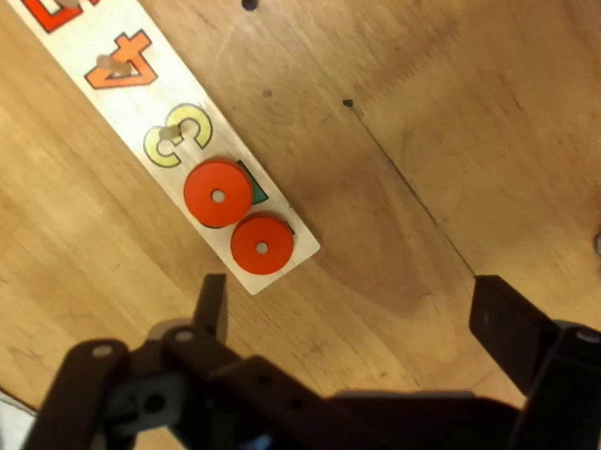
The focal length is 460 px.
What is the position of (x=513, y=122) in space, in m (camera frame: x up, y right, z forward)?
(0.060, 0.125, 0.282)

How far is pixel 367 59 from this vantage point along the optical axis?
263 millimetres

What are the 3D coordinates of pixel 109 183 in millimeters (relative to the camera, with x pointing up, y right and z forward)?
(25, -113, 264)

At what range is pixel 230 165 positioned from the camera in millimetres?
238

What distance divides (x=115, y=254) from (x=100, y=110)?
87mm

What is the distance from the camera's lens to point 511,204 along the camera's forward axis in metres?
0.30

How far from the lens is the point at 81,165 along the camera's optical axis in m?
0.26

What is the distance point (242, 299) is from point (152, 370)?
0.19 m

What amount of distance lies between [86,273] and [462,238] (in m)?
0.24

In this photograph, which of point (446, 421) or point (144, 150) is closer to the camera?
point (446, 421)

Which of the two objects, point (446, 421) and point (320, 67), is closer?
point (446, 421)

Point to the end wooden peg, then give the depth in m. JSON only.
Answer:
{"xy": [261, 249], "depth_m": 0.261}

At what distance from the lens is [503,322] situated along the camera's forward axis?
0.473 feet

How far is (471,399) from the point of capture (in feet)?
0.32

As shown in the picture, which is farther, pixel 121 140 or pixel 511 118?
pixel 511 118

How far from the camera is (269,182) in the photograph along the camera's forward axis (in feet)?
0.89

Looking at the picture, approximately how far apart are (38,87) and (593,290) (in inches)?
14.38

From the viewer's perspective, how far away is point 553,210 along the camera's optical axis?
0.984 feet
